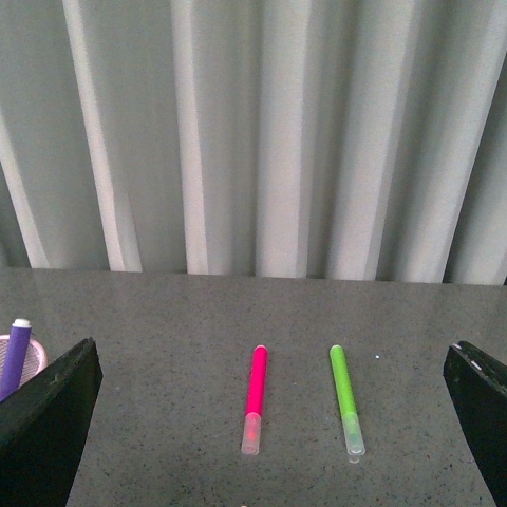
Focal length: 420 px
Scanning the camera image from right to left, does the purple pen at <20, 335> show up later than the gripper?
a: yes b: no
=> a: yes
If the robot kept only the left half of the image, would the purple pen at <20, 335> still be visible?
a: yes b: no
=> a: yes
